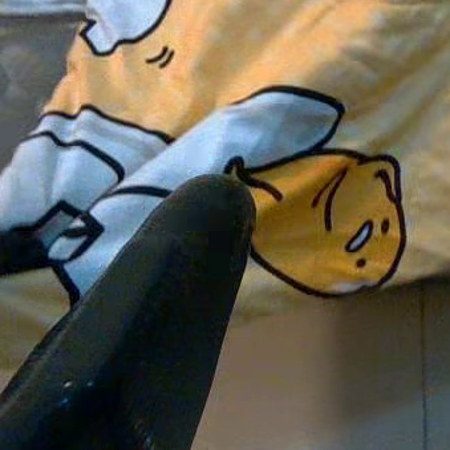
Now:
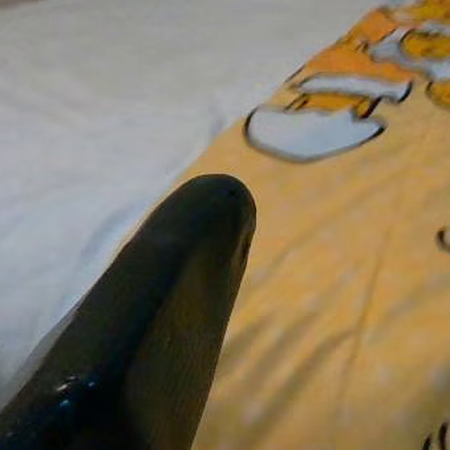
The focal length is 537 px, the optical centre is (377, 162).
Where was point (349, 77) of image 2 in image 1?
out of view
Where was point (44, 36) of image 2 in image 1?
out of view
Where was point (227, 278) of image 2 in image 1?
on the gripper
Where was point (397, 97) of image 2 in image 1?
out of view
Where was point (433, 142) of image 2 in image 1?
out of view
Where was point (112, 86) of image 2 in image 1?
out of view
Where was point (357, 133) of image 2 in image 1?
out of view
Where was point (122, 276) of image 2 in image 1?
on the gripper
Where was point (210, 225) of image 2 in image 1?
on the gripper
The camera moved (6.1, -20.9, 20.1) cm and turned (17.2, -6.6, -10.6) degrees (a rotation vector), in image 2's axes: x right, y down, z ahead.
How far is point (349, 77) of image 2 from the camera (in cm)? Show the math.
Same point in image 1: out of view, so can't triangulate
Depth by eye ~ 65.1 cm
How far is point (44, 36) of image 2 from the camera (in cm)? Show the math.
Same point in image 1: out of view, so can't triangulate
Depth by eye ~ 90.6 cm
